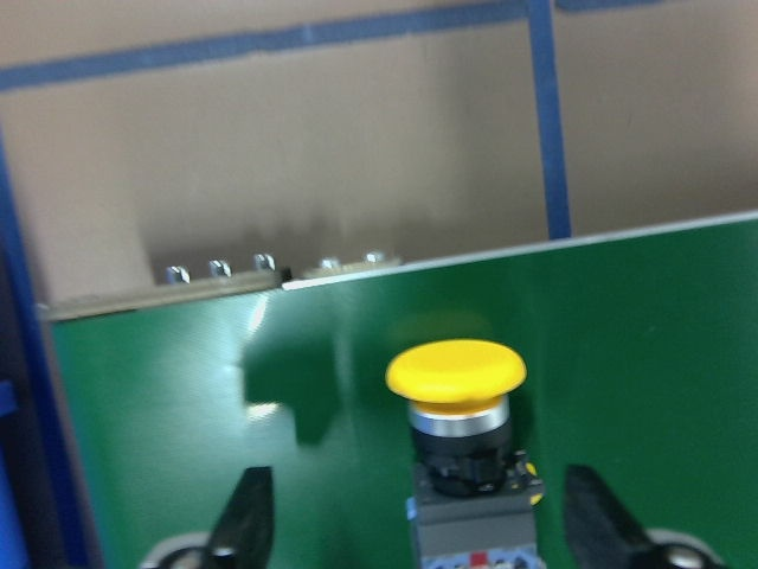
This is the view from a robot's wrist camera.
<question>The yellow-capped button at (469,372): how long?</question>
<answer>0.043 m</answer>
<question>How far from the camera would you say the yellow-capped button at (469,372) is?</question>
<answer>0.164 m</answer>
